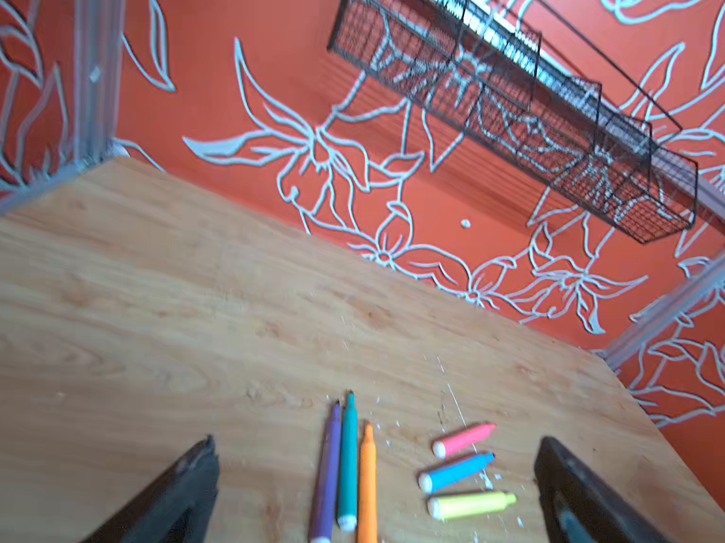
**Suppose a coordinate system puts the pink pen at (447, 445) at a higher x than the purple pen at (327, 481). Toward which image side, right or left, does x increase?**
Right.

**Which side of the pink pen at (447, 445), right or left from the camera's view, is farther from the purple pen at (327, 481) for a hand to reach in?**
Right.

